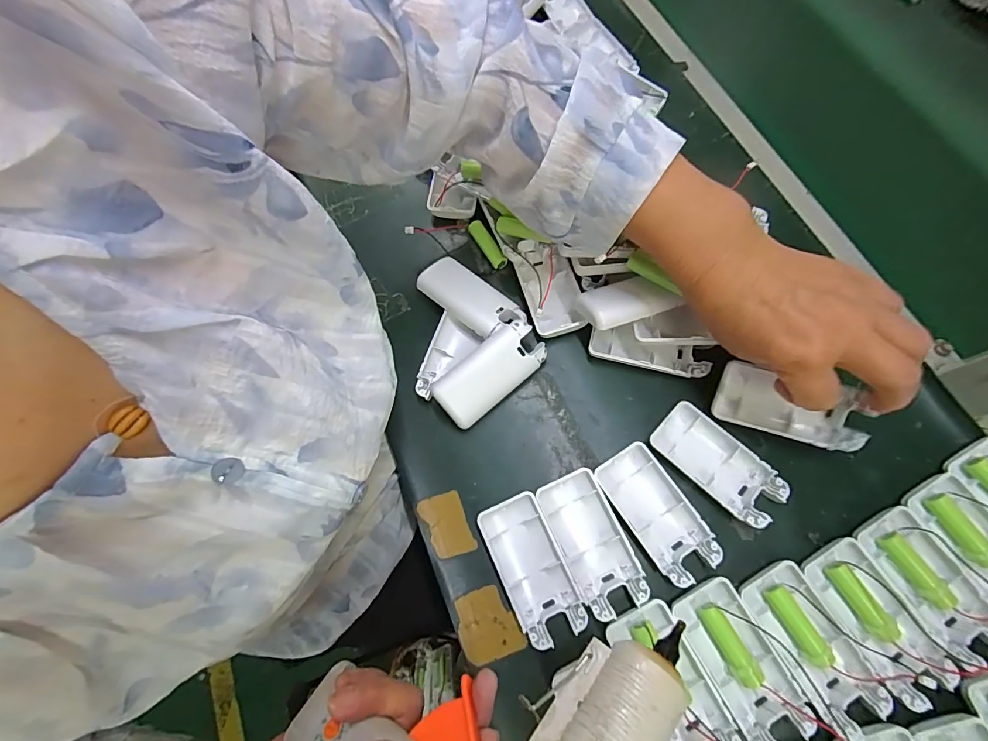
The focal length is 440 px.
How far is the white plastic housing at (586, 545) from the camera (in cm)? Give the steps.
Opposite edges: (548, 483), (613, 619)
True span ≈ 10.7 cm
Span in pixels = √((613 − 548)² + (619 − 483)²) = 151 px
Distance = focal length × true span / span in pixels = 440 × 10.7 / 151 = 31.2 cm
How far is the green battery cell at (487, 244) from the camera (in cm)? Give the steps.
Opposite edges: (471, 221), (504, 267)
True span ≈ 5.2 cm
Span in pixels = √((504 − 471)² + (267 − 221)²) = 57 px
Distance = focal length × true span / span in pixels = 440 × 5.2 / 57 = 40.1 cm
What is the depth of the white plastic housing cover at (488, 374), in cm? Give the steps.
Opposite edges: (439, 405), (530, 326)
True span ≈ 9.6 cm
Span in pixels = √((530 − 439)² + (405 − 326)²) = 121 px
Distance = focal length × true span / span in pixels = 440 × 9.6 / 121 = 34.9 cm
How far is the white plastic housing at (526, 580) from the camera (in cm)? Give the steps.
Opposite edges: (490, 507), (552, 647)
True span ≈ 10.8 cm
Span in pixels = √((552 − 490)² + (647 − 507)²) = 153 px
Distance = focal length × true span / span in pixels = 440 × 10.8 / 153 = 31.1 cm
